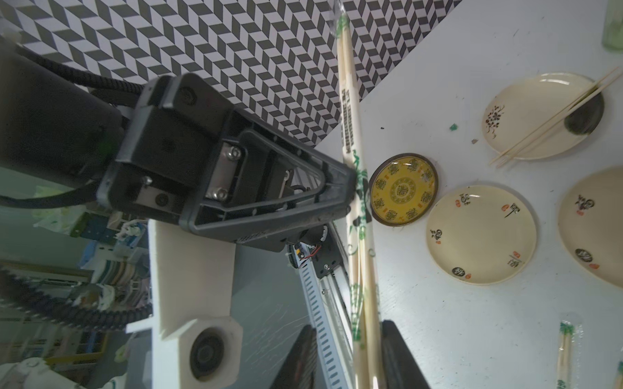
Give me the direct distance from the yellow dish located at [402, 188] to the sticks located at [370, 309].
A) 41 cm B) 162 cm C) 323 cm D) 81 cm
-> A
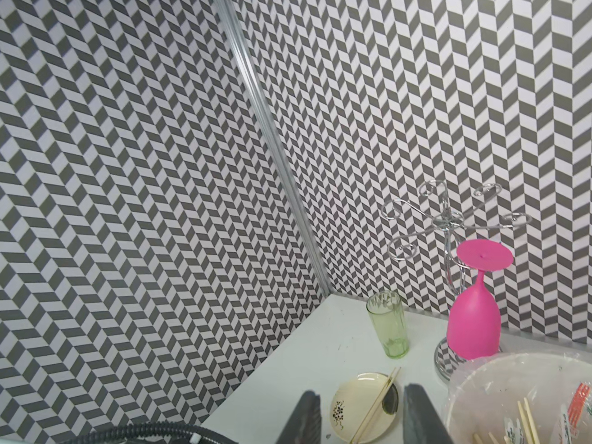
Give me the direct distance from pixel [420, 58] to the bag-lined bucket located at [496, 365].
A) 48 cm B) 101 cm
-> A
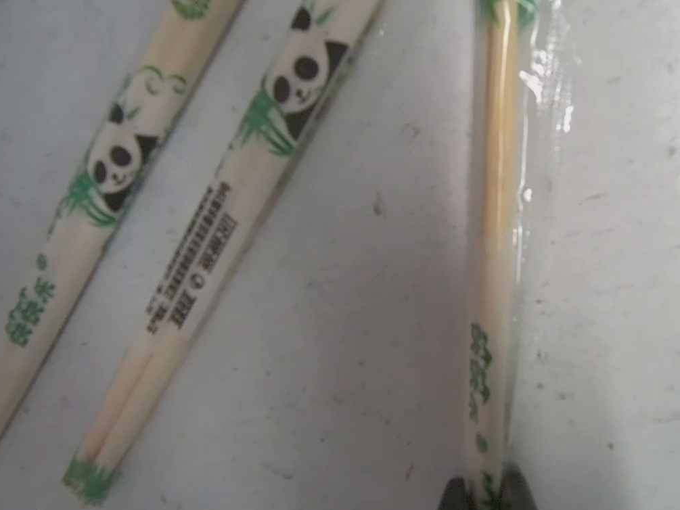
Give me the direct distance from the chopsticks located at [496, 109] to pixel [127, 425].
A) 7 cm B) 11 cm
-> B
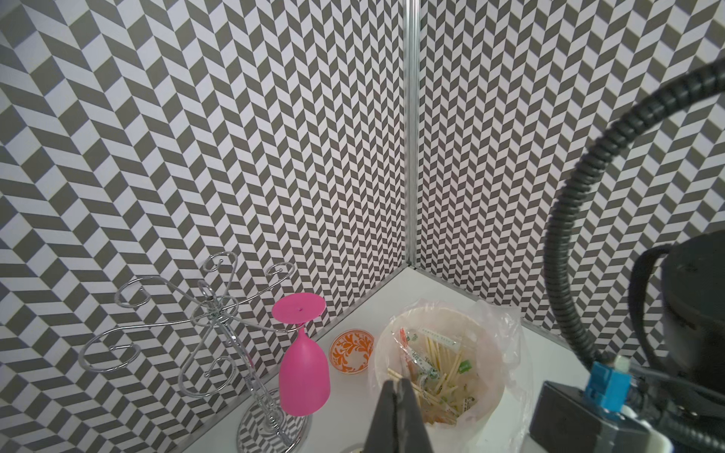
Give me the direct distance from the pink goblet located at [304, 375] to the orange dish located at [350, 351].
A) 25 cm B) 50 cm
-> A
